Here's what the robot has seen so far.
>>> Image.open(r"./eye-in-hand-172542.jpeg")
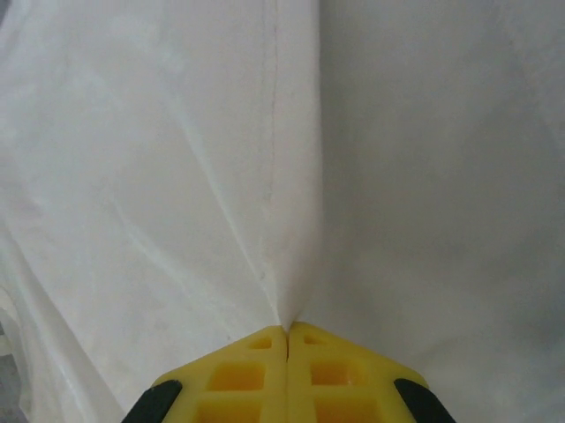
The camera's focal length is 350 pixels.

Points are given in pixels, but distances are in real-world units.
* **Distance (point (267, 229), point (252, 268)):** 2 cm
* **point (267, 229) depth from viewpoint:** 14 cm
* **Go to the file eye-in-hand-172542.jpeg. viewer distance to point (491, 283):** 10 cm
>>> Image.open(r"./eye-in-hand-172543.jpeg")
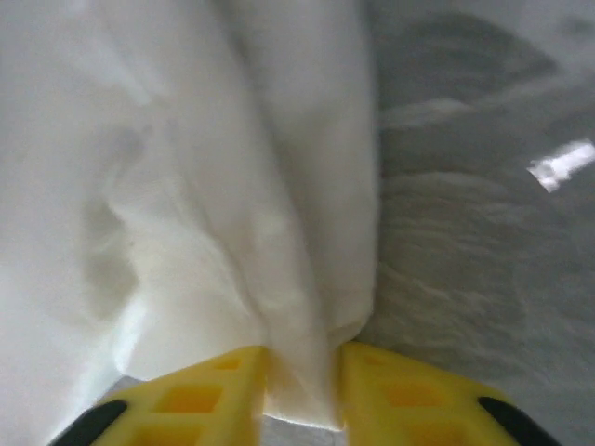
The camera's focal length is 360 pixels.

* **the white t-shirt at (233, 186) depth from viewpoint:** 7 cm
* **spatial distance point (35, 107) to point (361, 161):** 7 cm
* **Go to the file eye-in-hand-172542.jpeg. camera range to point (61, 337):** 32 cm
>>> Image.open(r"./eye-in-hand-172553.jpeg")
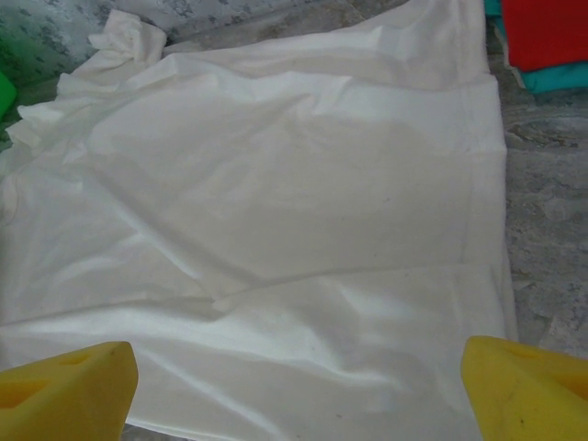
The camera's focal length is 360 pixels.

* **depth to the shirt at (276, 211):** 28 cm
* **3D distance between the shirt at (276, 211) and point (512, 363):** 22 cm
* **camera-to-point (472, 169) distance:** 24 cm
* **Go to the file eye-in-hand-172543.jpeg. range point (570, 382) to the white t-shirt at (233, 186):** 8 cm
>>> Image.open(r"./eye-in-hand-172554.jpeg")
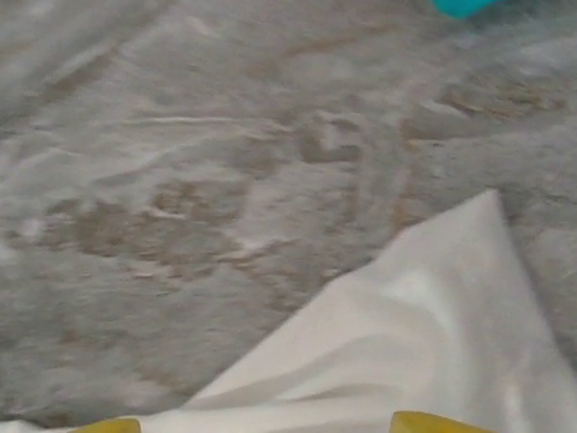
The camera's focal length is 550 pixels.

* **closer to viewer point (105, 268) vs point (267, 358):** Point (267, 358)
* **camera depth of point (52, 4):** 32 cm
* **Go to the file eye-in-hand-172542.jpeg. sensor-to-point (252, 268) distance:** 15 cm
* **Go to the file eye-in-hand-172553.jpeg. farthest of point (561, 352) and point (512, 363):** Point (561, 352)
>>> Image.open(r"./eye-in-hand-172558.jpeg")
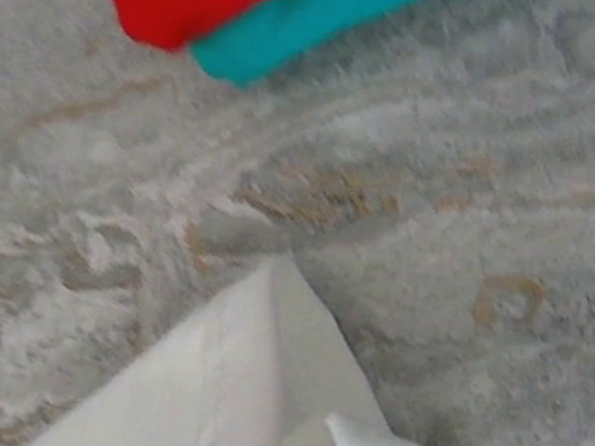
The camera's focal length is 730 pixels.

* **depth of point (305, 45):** 16 cm
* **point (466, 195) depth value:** 17 cm
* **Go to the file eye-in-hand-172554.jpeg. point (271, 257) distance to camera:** 21 cm
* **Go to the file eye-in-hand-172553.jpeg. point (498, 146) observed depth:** 24 cm
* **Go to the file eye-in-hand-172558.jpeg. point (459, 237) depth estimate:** 16 cm
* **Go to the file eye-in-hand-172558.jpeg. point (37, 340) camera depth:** 20 cm
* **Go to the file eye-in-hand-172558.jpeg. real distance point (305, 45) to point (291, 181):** 3 cm
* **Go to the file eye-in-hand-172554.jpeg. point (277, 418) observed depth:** 19 cm
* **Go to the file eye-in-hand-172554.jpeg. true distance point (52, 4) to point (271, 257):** 22 cm
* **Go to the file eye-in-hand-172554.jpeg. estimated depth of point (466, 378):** 17 cm
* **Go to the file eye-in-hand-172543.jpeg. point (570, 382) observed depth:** 8 cm
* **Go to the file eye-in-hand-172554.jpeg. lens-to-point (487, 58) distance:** 20 cm
